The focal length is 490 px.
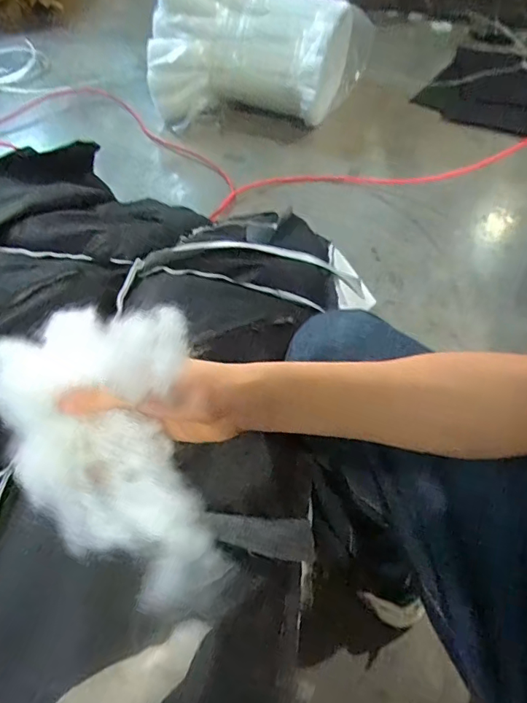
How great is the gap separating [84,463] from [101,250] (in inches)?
14.32

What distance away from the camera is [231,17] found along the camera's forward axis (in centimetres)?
138.4

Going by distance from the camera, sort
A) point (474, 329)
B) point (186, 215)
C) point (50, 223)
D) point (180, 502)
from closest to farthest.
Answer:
point (180, 502), point (50, 223), point (186, 215), point (474, 329)

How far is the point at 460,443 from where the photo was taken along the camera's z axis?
14.18 inches

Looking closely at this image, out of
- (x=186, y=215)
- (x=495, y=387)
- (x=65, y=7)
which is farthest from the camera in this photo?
(x=65, y=7)

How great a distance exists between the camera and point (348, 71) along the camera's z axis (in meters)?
1.63

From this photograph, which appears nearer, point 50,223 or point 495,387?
point 495,387

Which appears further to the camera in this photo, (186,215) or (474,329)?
(474,329)

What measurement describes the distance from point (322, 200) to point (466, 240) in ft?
1.30

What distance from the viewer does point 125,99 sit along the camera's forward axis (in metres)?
1.69

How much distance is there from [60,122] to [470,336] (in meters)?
1.31

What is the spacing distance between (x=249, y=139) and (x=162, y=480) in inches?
52.57

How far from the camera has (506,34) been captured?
6.247 ft

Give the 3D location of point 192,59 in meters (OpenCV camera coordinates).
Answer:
(-0.213, -0.869, 1.410)

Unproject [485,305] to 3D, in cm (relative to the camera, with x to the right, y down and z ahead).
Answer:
(51.8, -10.9, 114.1)

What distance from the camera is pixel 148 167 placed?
1401mm

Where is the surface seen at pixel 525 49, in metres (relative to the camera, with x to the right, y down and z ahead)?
(1.064, -1.226, 1.926)

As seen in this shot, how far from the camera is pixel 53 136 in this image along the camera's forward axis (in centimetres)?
145.8

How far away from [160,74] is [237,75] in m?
0.24

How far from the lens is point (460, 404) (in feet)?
1.15

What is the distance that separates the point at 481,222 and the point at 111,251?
3.538 feet

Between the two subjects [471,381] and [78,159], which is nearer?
[471,381]

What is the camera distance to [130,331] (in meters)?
0.29
